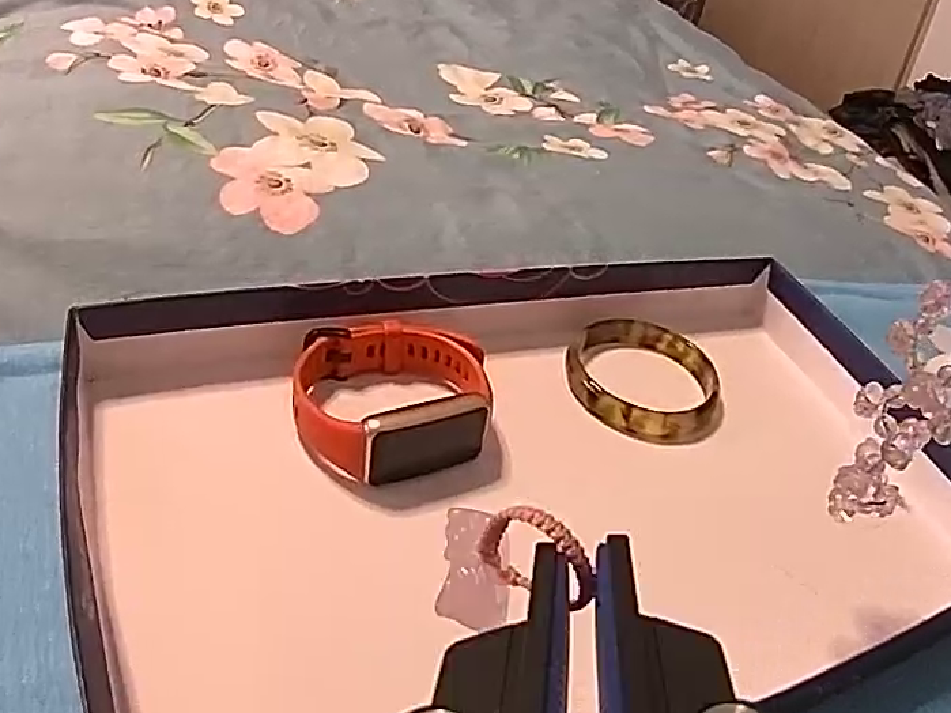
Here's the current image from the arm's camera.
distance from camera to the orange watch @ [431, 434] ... 0.25 m
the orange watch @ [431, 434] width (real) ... 0.06 m
